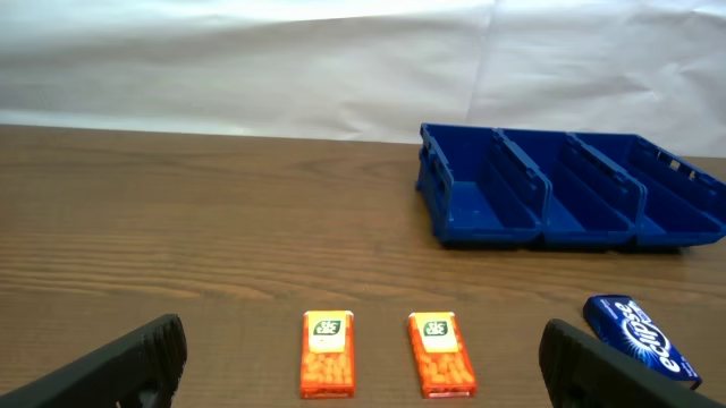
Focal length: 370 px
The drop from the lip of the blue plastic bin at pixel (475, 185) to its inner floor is 8 centimetres.
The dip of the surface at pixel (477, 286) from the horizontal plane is 0 degrees.
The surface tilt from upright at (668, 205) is 1 degree.
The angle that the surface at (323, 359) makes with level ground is 2 degrees.
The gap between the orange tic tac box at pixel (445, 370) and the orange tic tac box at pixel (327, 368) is 4 centimetres.
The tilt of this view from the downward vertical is 57 degrees.
